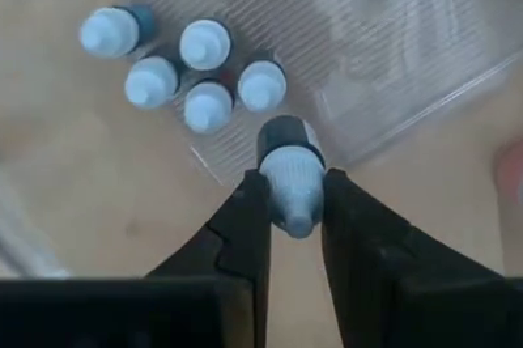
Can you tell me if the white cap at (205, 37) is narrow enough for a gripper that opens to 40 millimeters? Yes.
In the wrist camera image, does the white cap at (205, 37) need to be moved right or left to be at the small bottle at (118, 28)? Left.
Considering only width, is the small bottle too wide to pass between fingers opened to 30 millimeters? No.
